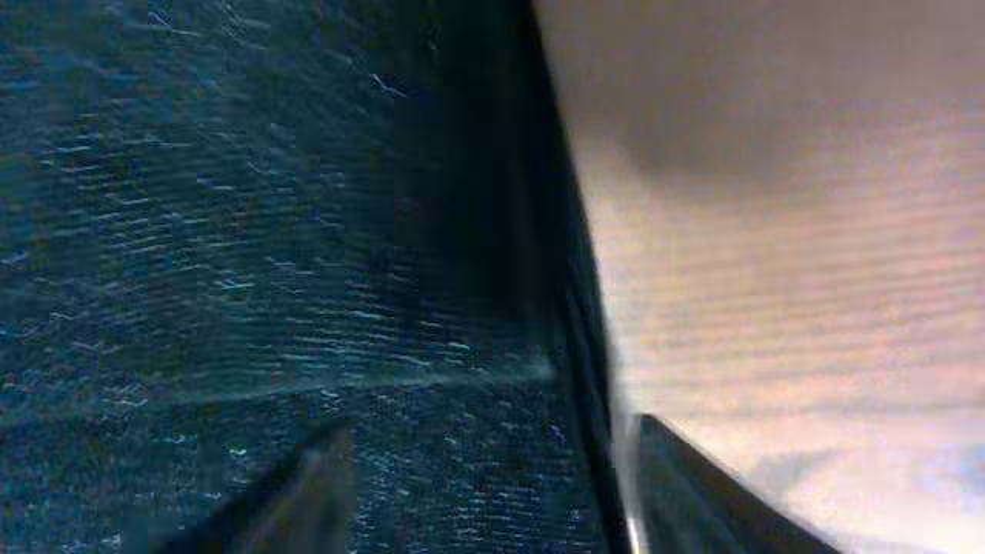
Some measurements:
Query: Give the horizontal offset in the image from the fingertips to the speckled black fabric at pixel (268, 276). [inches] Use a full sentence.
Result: With respect to the gripper tips, the lateral displacement of the speckled black fabric at pixel (268, 276) is 3.0 in left.
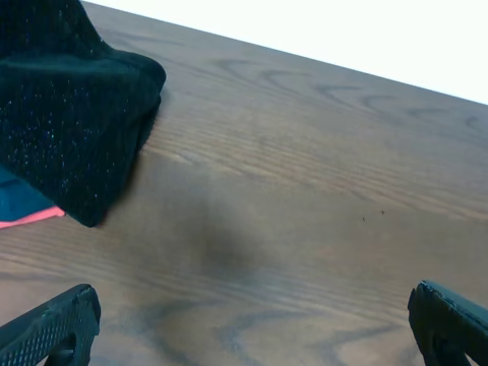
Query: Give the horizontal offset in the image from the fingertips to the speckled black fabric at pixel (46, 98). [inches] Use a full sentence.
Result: With respect to the gripper tips, the lateral displacement of the speckled black fabric at pixel (46, 98) is 7.9 in left.
